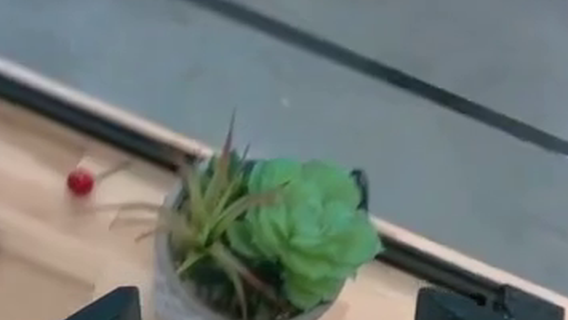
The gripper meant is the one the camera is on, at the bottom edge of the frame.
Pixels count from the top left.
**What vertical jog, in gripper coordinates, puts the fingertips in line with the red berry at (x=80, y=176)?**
Down: 2.7 inches

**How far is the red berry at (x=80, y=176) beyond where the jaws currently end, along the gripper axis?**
13.5 inches

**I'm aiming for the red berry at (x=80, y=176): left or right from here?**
Left

